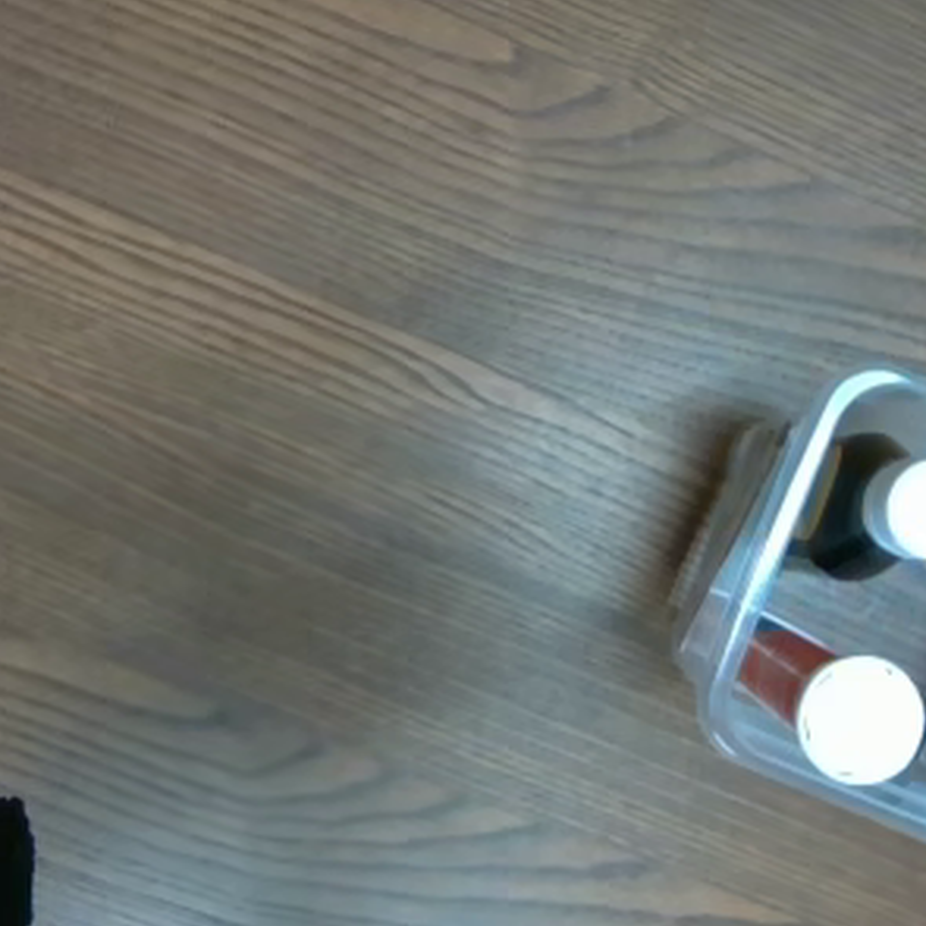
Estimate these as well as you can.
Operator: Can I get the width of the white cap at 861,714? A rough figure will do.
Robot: 3 cm.
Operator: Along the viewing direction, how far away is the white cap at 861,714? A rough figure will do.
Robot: 27 cm.
